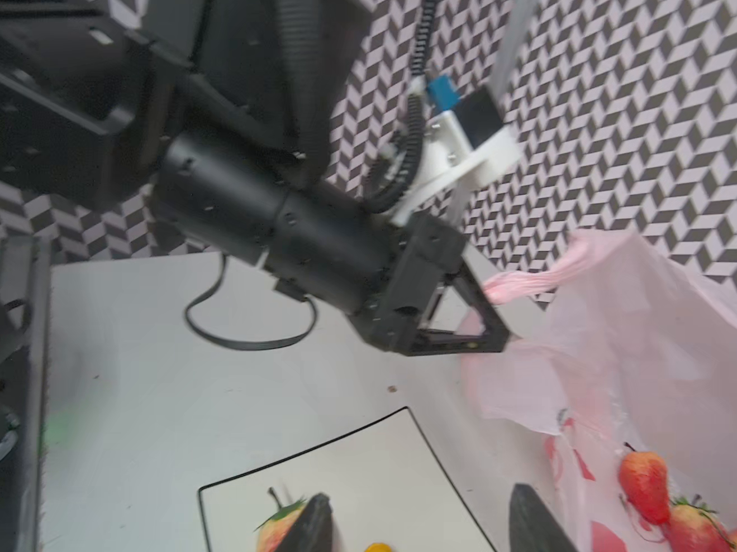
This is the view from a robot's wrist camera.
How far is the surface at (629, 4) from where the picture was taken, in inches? I'd say 19.9 inches.
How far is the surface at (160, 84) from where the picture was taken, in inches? I'd say 6.0 inches.
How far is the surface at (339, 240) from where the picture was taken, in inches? I'd say 7.2 inches.
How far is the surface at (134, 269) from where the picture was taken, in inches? I'd say 21.1 inches.
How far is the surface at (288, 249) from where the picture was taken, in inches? I'd say 7.1 inches.
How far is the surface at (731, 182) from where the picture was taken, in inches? I'd say 17.0 inches.
